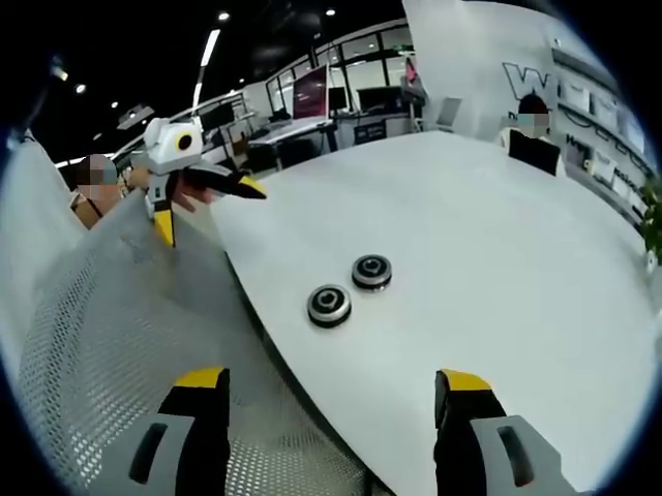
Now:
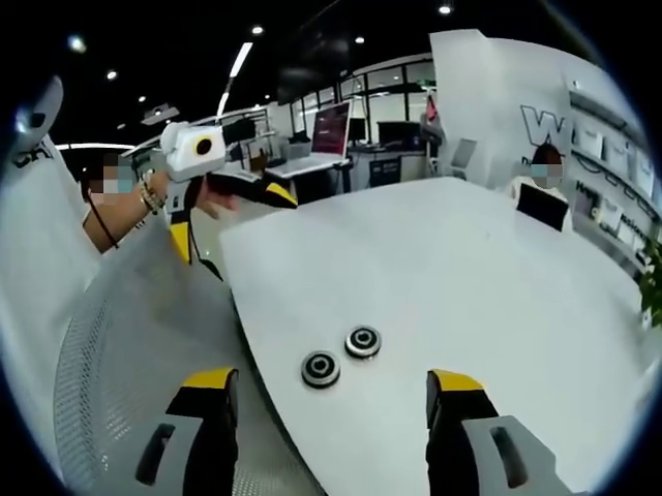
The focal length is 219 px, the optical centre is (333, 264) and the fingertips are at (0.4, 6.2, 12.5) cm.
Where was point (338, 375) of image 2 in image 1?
[348, 309]
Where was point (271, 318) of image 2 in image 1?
[270, 266]
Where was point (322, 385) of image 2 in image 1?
[331, 323]
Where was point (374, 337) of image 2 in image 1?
[384, 264]
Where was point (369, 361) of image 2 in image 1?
[380, 291]
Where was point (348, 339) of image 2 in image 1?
[355, 269]
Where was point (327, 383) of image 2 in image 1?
[336, 320]
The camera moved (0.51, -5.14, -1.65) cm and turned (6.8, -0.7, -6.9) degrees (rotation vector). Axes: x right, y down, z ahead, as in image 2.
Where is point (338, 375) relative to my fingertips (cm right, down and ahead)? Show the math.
Same point in image 1: (348, 309)
Lens distortion: too large to triangulate
Depth by eye ~ 21.5 cm
Right of the camera ~ 0.6 cm
Down from the camera ~ 12.1 cm
Offset = (right, down, depth) - fingertips = (0.6, 12.1, 21.5) - (0.4, 6.2, 12.5) = (0.2, 5.9, 9.0) cm
Between the fingers? no
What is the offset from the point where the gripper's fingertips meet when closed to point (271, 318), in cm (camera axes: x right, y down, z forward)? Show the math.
Same point in image 1: (270, 266)
Lens distortion: too large to triangulate
Depth by eye ~ 30.2 cm
Right of the camera ~ -8.9 cm
Down from the camera ~ 7.9 cm
Offset = (right, down, depth) - fingertips = (-8.9, 7.9, 30.2) - (0.4, 6.2, 12.5) = (-9.3, 1.7, 17.7) cm
Between the fingers? no
